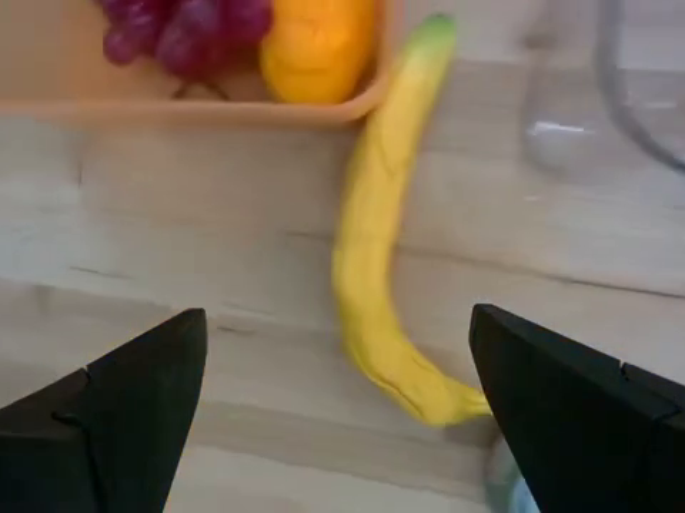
Where along the depth axis is the orange seen at (x=311, y=53), counting from the camera, in inches? Round it.
8 in
Check if the spot at (x=414, y=433) is closer to camera than the spot at (x=647, y=379). Answer yes or no.
no
Which sits further from the lens, the spot at (x=507, y=195) or the spot at (x=233, y=449)?
the spot at (x=233, y=449)
How far back from the lens is the spot at (x=615, y=158), in inches? Round it.
8 in
Is the spot at (x=80, y=224) more distant from the camera than 20 in? Answer yes or no.
no
